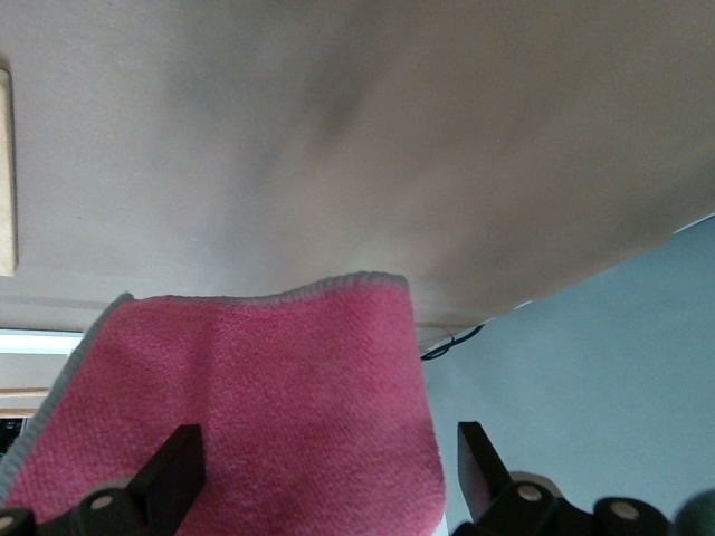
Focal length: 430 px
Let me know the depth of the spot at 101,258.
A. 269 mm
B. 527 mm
B
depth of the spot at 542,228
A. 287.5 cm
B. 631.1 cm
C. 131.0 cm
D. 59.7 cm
D
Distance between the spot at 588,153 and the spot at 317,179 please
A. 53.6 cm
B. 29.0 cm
B
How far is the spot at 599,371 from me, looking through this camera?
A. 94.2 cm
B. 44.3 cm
A
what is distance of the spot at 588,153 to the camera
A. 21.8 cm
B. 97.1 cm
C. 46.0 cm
C
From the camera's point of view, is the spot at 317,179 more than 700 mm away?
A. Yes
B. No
B
